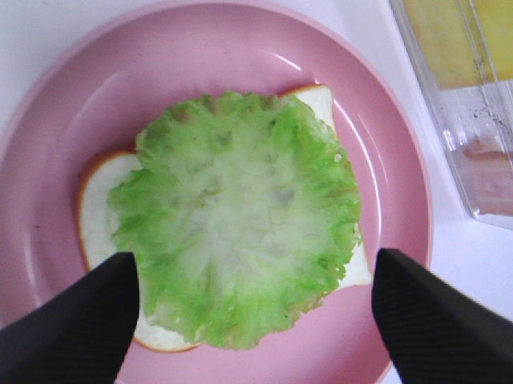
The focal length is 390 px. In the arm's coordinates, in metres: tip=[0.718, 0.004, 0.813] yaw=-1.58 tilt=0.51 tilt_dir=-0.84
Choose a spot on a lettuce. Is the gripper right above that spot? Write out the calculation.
Lettuce: pixel (239, 208)
Where the gripper would land: (204, 244)
Offset right in the image: about 0.016 m
Offset up in the image: about 0.015 m
Image right, in the arm's axes = (cos(yaw), sin(yaw)) = (cos(-1.58), sin(-1.58)) = (-0.009, -1.000)
Image up, in the arm's axes = (-sin(yaw), cos(yaw)) = (1.000, -0.009)
Move = offset right * image right + offset up * image up = 0.016 * (-0.009, -1.000) + 0.015 * (1.000, -0.009) = (0.015, -0.016) m
New position = tip + move = (0.718, 0.004) + (0.015, -0.016) = (0.733, -0.012) m
Length of the move = sqrt(0.015^2 + (-0.016)^2) = 0.022 m
Lined up (within 0.02 m)? 0.022 >= 0.02, so no
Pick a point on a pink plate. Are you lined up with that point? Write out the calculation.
Pink plate: pixel (164, 54)
Where the gripper would land: (204, 244)
Offset right in the image: about -0.015 m
Offset up in the image: about 0.083 m
Image right, in the arm's axes = (cos(yaw), sin(yaw)) = (cos(-1.58), sin(-1.58)) = (-0.009, -1.000)
Image up, in the arm's axes = (-sin(yaw), cos(yaw)) = (1.000, -0.009)
Move = offset right * image right + offset up * image up = -0.015 * (-0.009, -1.000) + 0.083 * (1.000, -0.009) = (0.083, 0.014) m
New position = tip + move = (0.718, 0.004) + (0.083, 0.014) = (0.801, 0.018) m
Length of the move = sqrt(0.083^2 + 0.014^2) = 0.084 m
Lined up (within 0.02 m)? 0.084 >= 0.02, so no
